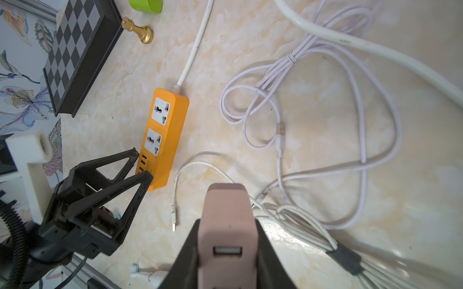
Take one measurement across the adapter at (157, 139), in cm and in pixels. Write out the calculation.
Physical span ≈ 5.5 cm
Opposite edges: (143, 136), (177, 145)
Span in pixels = √((177 - 143)² + (145 - 136)²) = 35 px
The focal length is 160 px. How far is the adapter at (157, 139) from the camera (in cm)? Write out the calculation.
Distance from the camera = focal length · physical span / span in pixels = 160 · 5.5 / 35 = 25.1 cm
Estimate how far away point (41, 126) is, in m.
0.529
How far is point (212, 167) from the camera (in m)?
0.245
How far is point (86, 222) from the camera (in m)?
0.171
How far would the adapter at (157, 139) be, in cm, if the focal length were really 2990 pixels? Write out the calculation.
Distance from the camera = focal length · physical span / span in pixels = 2990 · 5.5 / 35 = 469.9 cm
